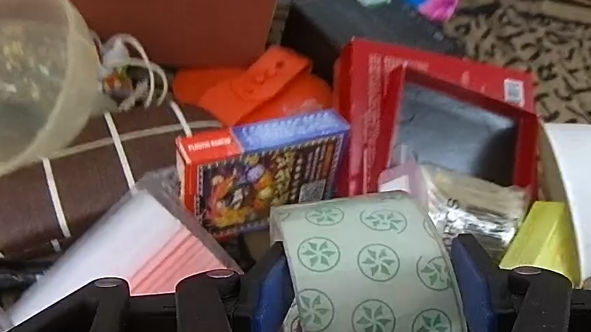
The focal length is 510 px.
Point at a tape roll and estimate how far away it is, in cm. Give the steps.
Location: (371, 280)
Opposite edges: (297, 313), (455, 279)
Span in the image = sqrt((455 - 297)^2 + (313 - 279)^2) = 162 px
True span ≈ 3.9 cm
Depth = focal length * true span / span in the image = 510 * 3.9 / 162 = 12.3 cm
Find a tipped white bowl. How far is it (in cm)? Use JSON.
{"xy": [589, 191], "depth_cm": 26.9}
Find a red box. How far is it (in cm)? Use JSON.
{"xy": [439, 116], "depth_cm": 29.3}
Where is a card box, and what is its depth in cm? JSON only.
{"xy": [261, 177], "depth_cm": 24.9}
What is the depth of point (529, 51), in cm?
50.5
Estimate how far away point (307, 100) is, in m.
0.332
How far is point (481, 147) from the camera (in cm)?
30.2
